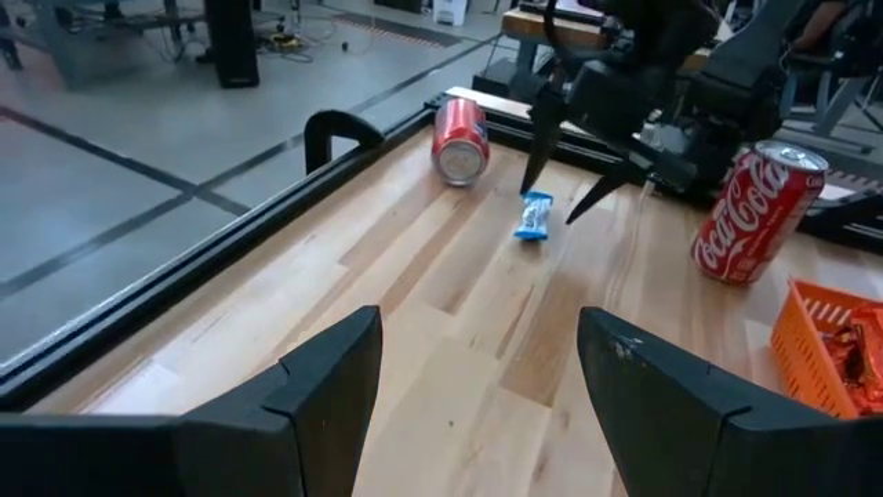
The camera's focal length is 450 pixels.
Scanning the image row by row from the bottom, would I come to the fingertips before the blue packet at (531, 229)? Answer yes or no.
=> yes
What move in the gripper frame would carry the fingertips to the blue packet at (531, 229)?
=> right 7.4 centimetres, then down 7.3 centimetres, then forward 32.1 centimetres
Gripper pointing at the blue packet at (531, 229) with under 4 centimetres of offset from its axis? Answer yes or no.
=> no
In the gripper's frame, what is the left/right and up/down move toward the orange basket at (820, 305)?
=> right 28.3 centimetres, then down 10.2 centimetres
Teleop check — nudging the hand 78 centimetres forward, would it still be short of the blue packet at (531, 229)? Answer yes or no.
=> no
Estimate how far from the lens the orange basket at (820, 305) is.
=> about 34.5 centimetres
